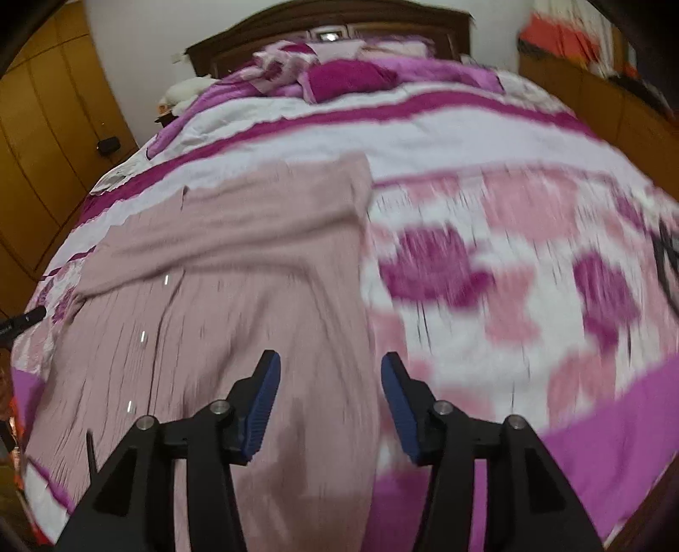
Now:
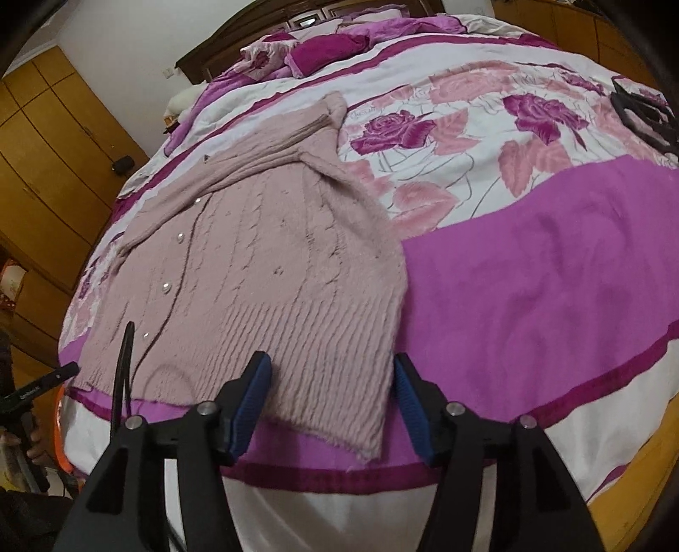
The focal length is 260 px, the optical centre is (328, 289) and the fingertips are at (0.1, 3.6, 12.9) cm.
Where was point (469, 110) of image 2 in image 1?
[537, 271]
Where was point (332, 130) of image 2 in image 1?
[354, 233]
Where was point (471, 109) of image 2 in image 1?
[540, 271]
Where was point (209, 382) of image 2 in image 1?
out of view
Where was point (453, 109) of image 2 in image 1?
[516, 257]
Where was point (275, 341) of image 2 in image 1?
out of view
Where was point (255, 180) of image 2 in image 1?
[242, 284]
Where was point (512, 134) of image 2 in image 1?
[576, 336]
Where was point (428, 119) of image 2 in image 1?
[486, 264]
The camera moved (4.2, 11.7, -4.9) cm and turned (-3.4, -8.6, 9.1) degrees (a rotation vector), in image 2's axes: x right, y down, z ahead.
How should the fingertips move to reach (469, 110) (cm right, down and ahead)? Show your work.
Match in image 1: (537, 271)
Lens distortion: noticeable, but triangulation still works here
With the camera's turn undone = (537, 271) rotated by (3.4, 8.6, -9.1) degrees = (605, 210)
Parallax in x = 605 − 469 = 136 px
Pixels from centre = 605 − 328 = 277 px
Depth = (focal length × move right − pixels from centre × move ahead) ÷ parallax = (260 × 4.2 − 277 × (-4.9)) ÷ 136 = (1092 − (-1357.3)) ÷ 136 = 2449.3 ÷ 136 = 18.0 cm
Right of the camera ≈ 13.7 cm
Down from the camera ≈ -17.5 cm
From the fingertips = (right, down, depth) − fingertips = (13.7, -17.5, 18.0) − (0.1, 3.6, 12.9) = (13.6, -21.1, 5.1) cm
If I closed now, would that point be between the fingertips? no
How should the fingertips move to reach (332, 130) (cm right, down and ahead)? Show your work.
Match in image 1: (354, 233)
Lens distortion: too large to triangulate
Estimated depth ≈ 25.9 cm
Right of the camera ≈ 0.5 cm
Down from the camera ≈ -18.4 cm
From the fingertips = (right, down, depth) − fingertips = (0.5, -18.4, 25.9) − (0.1, 3.6, 12.9) = (0.4, -22.0, 13.0) cm
If I closed now, would that point be between the fingertips? no
